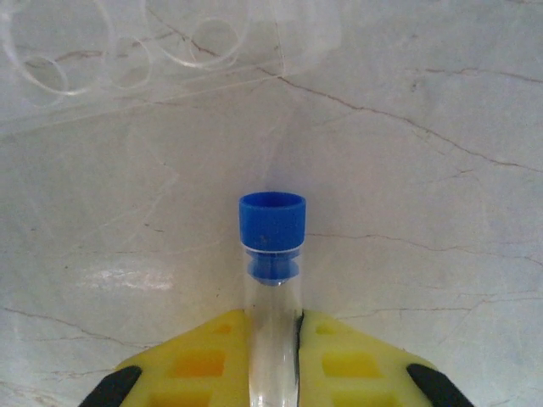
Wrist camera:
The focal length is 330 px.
Question: In three-dimensional space, how far apart are the rack located at (144,51) and the point at (346,144)? Measure in mm. Number only.
Answer: 51

Question: Distance from the point at (370,374) to the point at (40,31)? Measure in mm. Number only.
Answer: 100

Question: Does the point at (370,374) appear deeper in the image than the point at (419,334)?
Answer: no

